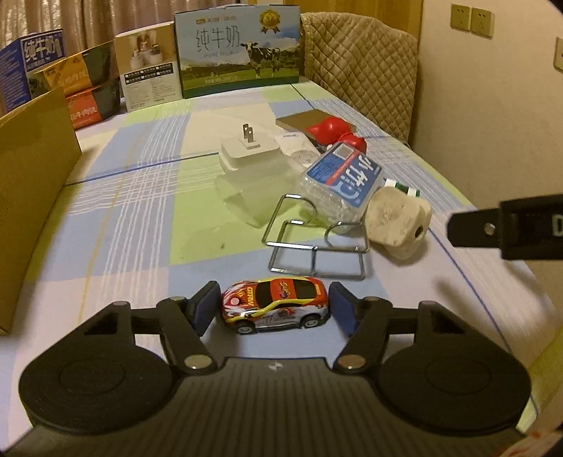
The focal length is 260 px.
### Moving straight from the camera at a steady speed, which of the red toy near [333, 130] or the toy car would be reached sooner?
The toy car.

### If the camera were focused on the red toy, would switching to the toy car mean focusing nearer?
Yes.

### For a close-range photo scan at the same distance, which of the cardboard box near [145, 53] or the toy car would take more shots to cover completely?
The cardboard box.

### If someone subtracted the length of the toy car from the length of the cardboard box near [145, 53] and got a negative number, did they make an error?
Yes.

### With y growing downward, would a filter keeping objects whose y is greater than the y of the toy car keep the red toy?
No.

